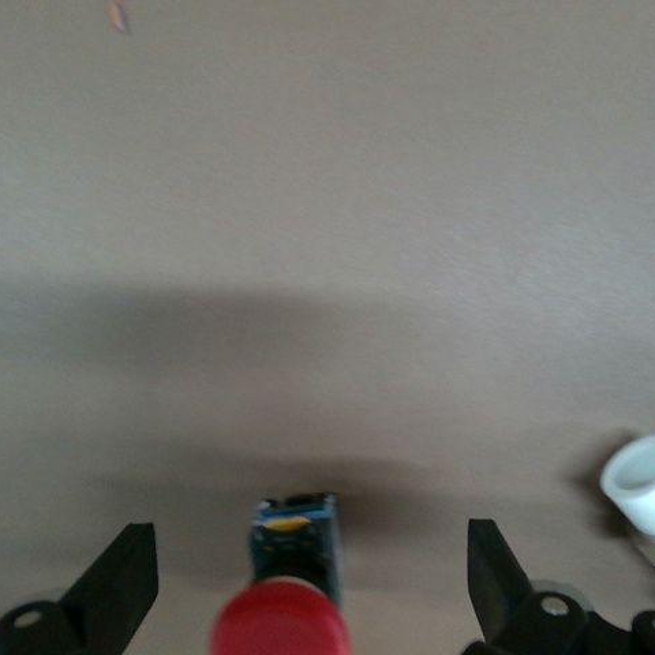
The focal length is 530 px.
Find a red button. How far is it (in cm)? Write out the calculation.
Location: (276, 617)
Endpoints: (219, 618), (341, 618)
Span in pixels = 341 - 219 = 122 px
True span ≈ 3.4 cm
Depth = focal length × true span / span in pixels = 530 × 3.4 / 122 = 14.8 cm
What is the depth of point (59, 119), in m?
0.208
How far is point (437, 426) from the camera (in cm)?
22.0
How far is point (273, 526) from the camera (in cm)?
18.3
